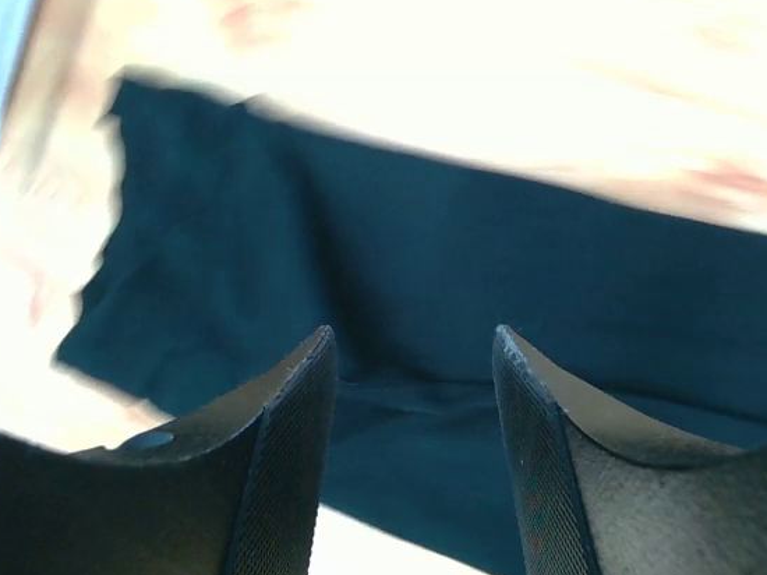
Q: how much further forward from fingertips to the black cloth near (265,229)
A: Roughly 155 millimeters.
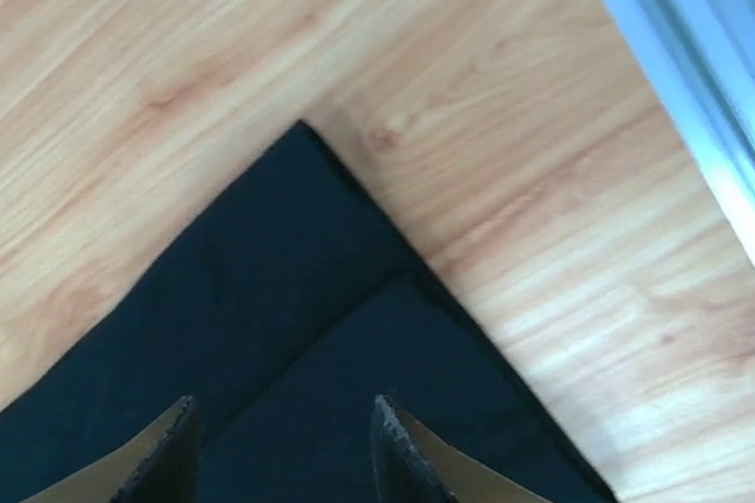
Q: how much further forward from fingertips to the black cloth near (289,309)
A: Roughly 86 millimeters.
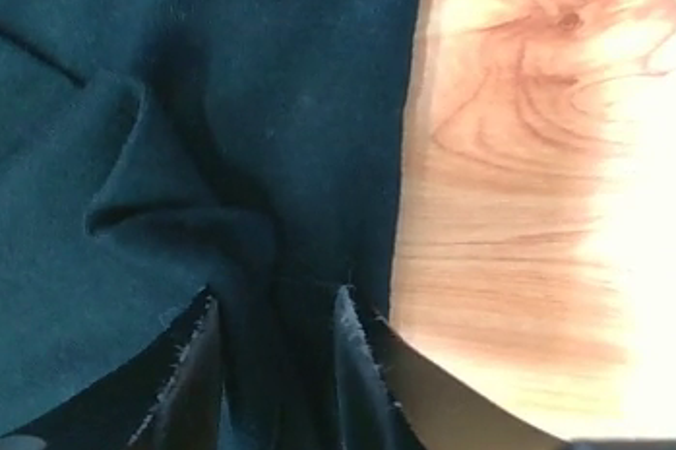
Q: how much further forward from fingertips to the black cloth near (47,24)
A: Roughly 46 millimeters.
